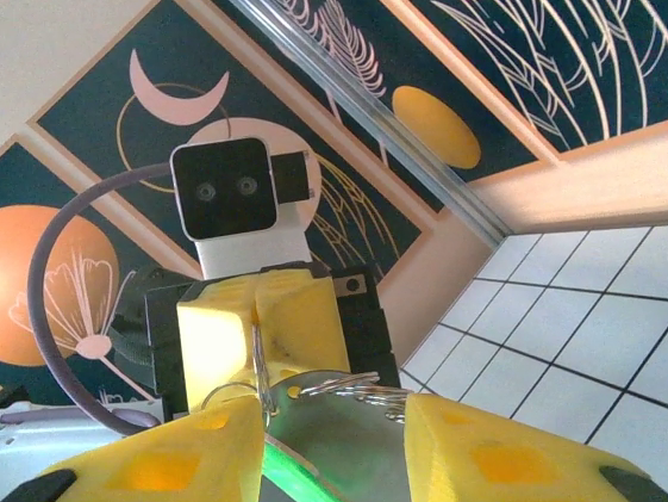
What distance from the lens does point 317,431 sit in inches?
4.69

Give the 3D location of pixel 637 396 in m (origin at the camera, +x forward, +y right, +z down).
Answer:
(0.400, 0.256, 0.123)

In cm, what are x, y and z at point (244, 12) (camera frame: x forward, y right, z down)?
(80.9, -15.6, -41.6)

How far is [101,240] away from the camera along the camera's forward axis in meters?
0.770

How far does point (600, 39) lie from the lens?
425 mm

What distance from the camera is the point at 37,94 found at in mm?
748

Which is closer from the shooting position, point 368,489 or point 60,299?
point 368,489

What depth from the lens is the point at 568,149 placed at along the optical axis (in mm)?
576

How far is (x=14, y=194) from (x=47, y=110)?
14.7cm

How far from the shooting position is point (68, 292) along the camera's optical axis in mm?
760

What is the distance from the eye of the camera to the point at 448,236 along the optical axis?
0.877m

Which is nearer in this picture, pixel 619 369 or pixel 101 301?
pixel 619 369

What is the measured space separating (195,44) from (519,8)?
552 mm

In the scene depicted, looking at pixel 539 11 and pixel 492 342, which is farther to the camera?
pixel 492 342

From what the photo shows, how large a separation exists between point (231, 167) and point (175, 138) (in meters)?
0.646

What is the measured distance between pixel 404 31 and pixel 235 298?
1.865ft

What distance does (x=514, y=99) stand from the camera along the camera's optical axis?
57.2 cm
